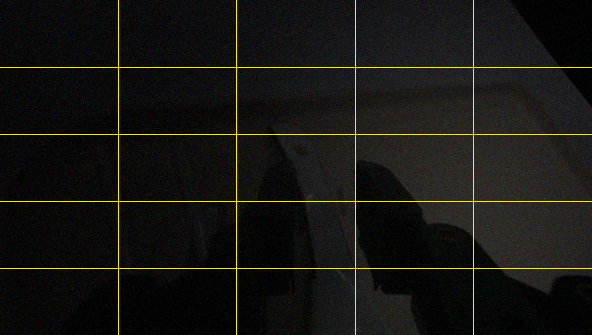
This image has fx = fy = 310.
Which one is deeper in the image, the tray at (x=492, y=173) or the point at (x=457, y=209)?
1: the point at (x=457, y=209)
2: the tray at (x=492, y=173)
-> 2
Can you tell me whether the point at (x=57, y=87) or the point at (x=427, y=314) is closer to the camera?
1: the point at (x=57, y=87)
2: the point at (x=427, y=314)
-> 2
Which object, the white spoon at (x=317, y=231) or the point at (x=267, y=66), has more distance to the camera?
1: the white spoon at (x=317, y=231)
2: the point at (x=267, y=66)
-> 2
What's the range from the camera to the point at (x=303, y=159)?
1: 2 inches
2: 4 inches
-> 2
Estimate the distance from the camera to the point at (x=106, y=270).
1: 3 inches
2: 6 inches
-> 1
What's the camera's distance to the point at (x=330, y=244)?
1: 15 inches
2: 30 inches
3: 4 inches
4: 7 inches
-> 3
